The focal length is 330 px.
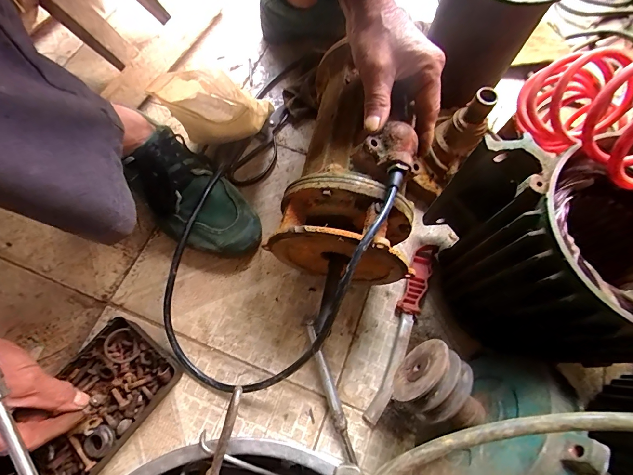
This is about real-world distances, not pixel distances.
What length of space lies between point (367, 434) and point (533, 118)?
37.8 centimetres

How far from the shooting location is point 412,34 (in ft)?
0.983

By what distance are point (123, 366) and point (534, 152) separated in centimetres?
47.2

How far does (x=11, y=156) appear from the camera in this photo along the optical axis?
0.645 feet

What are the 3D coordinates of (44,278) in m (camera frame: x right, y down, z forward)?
(-0.354, 0.053, 0.423)

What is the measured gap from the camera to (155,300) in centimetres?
41.5

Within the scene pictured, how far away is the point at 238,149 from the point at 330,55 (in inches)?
7.17

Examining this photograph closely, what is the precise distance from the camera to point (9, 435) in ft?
0.746

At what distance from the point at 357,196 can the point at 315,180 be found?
0.044 meters

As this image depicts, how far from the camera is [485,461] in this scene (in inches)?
10.27

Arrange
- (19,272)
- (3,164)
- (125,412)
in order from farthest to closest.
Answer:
(19,272), (125,412), (3,164)

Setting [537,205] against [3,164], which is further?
[537,205]

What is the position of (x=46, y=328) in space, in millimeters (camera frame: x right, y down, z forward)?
(-331, 111, 399)

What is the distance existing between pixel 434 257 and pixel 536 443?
0.775 feet

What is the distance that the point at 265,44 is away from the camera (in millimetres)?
562

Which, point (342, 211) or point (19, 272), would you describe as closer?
point (342, 211)

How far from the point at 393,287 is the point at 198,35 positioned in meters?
0.529

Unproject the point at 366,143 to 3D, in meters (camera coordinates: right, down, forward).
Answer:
(0.049, -0.091, 0.314)

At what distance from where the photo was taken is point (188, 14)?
2.155ft

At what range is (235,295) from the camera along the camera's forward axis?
1.379 ft

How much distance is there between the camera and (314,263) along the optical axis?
389mm

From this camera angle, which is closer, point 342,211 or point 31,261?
point 342,211

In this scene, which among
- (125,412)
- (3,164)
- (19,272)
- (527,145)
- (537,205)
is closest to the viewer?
(3,164)
